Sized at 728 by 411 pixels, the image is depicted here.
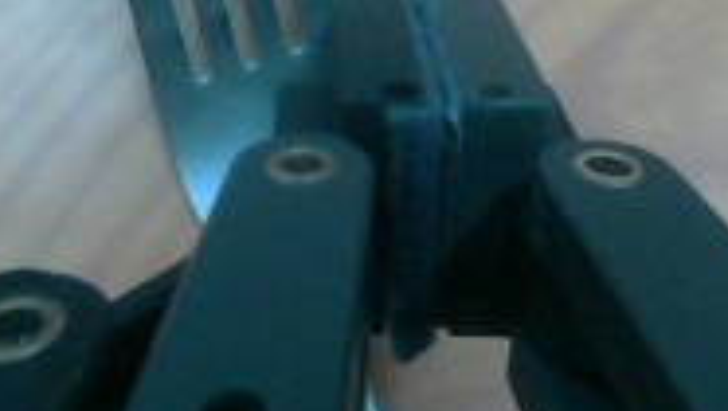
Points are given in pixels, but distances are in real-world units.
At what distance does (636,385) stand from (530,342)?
0.024 meters

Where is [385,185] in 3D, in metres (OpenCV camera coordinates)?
(0.002, -0.002, 0.084)

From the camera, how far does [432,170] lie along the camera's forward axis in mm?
83

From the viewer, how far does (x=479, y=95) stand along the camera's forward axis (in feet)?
0.267

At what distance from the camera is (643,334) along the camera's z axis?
62mm

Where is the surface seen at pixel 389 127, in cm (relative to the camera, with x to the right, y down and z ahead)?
(0.2, -0.8, 8.0)

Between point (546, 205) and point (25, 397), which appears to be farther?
point (546, 205)

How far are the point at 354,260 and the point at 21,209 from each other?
0.048 meters

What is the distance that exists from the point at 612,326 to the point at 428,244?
0.024 m

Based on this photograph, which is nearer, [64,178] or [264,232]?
[264,232]

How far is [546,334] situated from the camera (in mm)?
84

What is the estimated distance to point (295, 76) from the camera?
92 mm

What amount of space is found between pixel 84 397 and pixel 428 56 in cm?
4.7

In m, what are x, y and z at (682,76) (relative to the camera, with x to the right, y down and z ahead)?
(0.043, -0.018, 0.114)

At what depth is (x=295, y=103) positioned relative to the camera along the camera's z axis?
0.088m

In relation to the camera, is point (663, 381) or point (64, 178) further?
point (64, 178)

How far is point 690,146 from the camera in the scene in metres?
0.115

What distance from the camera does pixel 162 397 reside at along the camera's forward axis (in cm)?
5.5

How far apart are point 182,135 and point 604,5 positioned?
0.190 ft

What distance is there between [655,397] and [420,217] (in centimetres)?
3.1

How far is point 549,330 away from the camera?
0.084m
